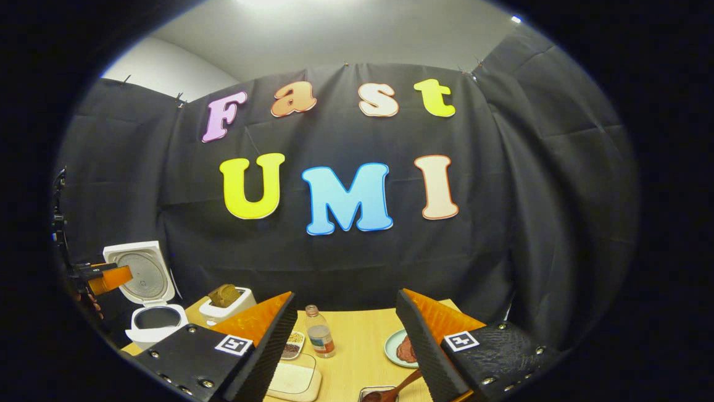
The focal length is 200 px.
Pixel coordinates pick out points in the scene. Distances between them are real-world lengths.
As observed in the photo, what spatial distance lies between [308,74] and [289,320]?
116.6cm

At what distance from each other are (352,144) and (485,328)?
0.837m

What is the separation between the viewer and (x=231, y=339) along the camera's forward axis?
0.180 ft

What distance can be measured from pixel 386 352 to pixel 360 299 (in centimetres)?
38.1

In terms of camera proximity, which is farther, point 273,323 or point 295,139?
point 295,139

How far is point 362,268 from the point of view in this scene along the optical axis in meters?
0.773

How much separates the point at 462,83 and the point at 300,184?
1.105 m

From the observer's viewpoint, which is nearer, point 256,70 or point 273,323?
point 273,323

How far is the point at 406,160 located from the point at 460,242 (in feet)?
1.516

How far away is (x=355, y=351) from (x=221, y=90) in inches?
60.29

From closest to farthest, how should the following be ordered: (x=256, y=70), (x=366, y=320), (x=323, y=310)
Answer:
(x=366, y=320), (x=323, y=310), (x=256, y=70)

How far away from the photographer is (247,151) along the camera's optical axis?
2.651 ft

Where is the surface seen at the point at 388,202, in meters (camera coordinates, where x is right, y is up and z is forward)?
(0.127, -0.008, 0.799)

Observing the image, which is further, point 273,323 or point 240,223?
point 240,223

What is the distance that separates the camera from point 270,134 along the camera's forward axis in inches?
32.03

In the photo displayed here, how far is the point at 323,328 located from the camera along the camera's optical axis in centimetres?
39.4

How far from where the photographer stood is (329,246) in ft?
2.563

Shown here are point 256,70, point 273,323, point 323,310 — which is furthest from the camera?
point 256,70

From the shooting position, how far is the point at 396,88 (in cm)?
85.4

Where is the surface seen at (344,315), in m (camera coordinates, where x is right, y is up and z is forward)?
(-0.040, -0.487, 0.633)

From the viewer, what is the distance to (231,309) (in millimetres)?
417

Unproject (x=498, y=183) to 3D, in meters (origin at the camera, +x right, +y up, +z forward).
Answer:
(0.662, 0.103, 0.754)

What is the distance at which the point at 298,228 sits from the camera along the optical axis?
2.584 ft
